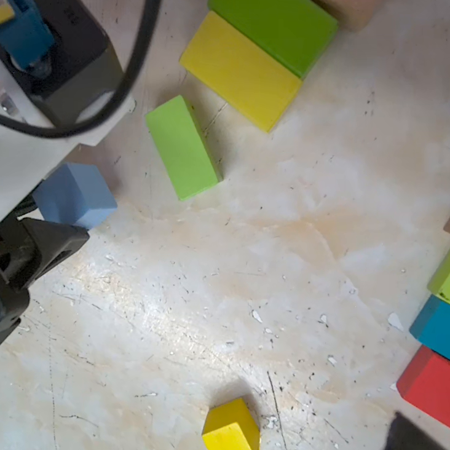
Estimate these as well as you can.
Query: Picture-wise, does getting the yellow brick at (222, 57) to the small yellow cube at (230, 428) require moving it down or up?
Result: down
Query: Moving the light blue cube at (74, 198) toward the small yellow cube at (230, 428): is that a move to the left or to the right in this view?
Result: right
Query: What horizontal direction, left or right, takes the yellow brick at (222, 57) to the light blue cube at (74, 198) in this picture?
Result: left
